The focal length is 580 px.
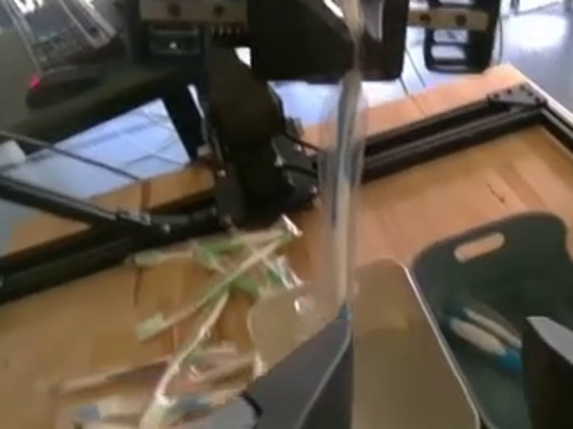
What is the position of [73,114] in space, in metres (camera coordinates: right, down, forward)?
(-0.330, -0.158, 0.994)

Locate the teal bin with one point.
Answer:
(525,277)

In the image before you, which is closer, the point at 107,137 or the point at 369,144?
the point at 369,144

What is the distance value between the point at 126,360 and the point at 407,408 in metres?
0.288

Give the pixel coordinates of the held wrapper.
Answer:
(343, 133)

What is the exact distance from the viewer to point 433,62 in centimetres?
30.9

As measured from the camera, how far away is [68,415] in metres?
0.519

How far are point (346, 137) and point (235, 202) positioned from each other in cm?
48.6

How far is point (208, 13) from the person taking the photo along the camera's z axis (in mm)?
277

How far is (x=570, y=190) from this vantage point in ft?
1.944

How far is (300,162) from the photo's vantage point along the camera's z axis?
731mm

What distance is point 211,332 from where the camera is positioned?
58.5cm

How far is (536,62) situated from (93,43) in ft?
6.796

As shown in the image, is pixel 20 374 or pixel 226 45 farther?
pixel 20 374

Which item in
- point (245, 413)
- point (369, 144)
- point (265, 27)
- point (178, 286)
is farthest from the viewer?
point (369, 144)

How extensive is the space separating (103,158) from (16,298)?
7.176ft

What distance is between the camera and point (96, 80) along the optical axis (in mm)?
1030

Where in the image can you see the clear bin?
(400, 364)

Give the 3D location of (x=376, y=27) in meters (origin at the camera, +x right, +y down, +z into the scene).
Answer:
(0.043, -0.088, 0.269)

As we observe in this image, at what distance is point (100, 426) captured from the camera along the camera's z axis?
0.498 metres
